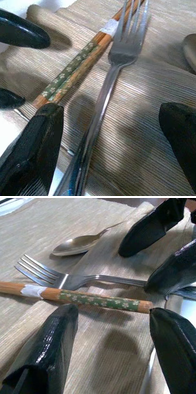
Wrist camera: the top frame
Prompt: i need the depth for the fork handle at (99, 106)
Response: 4.6 in

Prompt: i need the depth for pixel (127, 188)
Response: 3.5 in

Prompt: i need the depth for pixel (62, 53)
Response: 6.2 in

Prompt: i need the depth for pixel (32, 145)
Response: 2.4 in

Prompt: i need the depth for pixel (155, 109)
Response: 4.4 in

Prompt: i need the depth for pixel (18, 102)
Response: 4.4 in

